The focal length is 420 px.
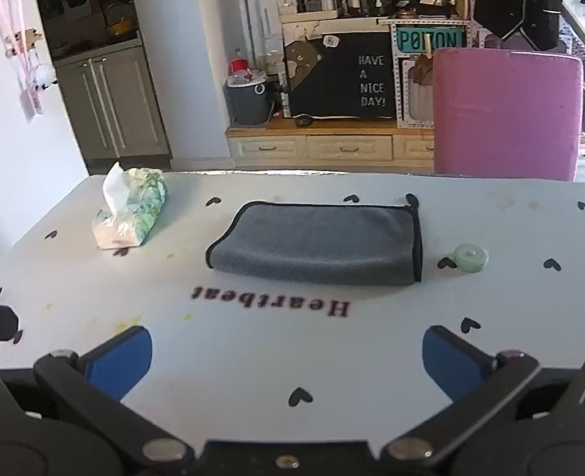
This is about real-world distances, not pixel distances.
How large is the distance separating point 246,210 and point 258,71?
6.451ft

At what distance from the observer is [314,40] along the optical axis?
82.32 inches

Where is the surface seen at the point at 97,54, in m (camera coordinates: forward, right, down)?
(2.359, -1.291, -1.205)

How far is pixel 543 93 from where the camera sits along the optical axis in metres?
1.622

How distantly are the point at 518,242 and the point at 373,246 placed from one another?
225 millimetres

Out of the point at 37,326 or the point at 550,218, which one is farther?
the point at 550,218

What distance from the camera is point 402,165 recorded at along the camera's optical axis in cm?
229.3

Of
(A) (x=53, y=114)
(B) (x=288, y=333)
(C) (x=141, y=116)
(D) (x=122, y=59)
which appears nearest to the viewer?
(B) (x=288, y=333)

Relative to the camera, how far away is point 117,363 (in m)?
0.105

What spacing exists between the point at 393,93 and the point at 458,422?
228.0cm

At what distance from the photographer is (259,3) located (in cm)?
239.6

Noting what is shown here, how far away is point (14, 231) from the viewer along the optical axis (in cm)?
116.2

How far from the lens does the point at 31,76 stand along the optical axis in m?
1.126

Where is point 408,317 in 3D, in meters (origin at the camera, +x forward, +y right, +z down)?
(0.488, 0.140, 0.097)

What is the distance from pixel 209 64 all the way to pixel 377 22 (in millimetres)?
971

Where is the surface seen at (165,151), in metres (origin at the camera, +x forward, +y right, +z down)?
(2.722, -0.866, -0.585)

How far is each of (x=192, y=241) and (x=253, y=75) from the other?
6.378 feet

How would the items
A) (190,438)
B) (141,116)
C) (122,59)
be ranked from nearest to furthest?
(190,438), (122,59), (141,116)

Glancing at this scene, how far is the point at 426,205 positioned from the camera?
0.674m

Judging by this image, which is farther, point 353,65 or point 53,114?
point 353,65

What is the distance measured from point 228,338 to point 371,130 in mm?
1944

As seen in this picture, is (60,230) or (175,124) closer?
(60,230)

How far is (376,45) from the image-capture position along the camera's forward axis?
2000 millimetres
